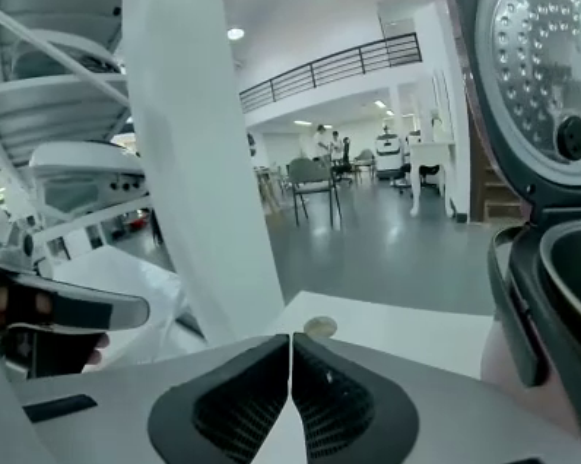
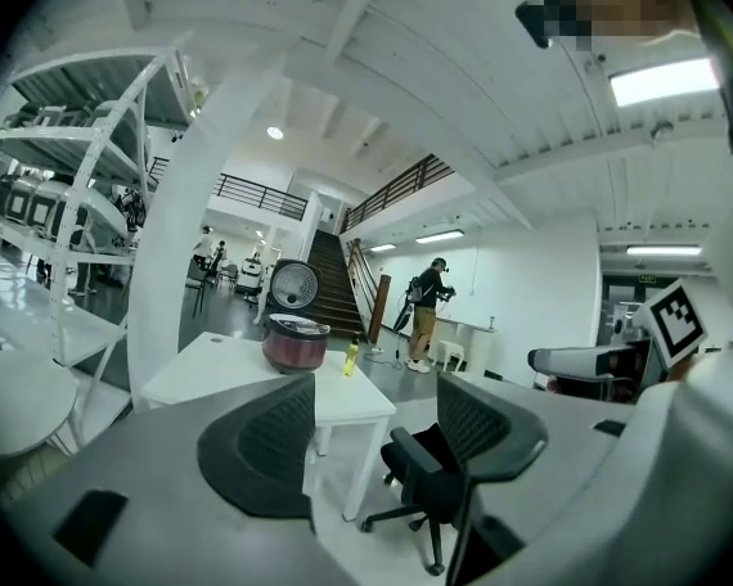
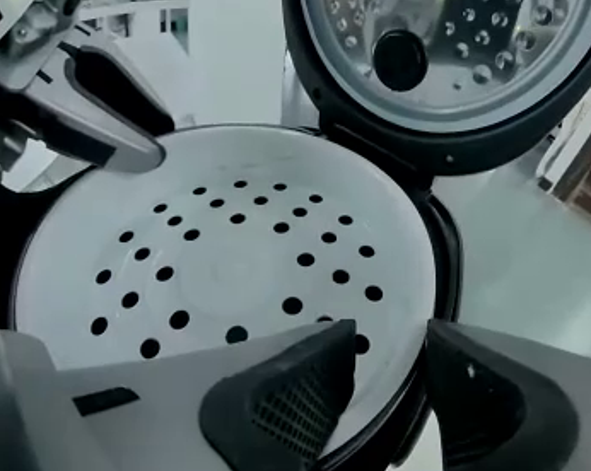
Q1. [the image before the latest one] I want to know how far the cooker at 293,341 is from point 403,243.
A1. about 4.83 m

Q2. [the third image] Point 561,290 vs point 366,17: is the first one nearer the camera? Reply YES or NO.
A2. NO

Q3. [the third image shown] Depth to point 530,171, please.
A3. about 1.48 m

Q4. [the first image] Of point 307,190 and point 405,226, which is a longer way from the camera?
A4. point 307,190

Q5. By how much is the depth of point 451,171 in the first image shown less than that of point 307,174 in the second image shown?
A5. 3.95 m

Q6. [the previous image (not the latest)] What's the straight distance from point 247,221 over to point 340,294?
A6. about 3.95 m

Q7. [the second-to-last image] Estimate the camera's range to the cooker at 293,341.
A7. about 0.67 m

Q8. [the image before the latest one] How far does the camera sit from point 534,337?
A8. about 2.16 m

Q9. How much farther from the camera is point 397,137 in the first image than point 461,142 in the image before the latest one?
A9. 2.77 m

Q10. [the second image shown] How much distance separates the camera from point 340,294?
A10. about 4.23 m

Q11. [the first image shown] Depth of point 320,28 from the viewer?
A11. about 4.32 m

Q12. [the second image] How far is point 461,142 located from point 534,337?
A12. about 2.66 m

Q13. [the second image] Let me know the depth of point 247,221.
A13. about 5.27 m

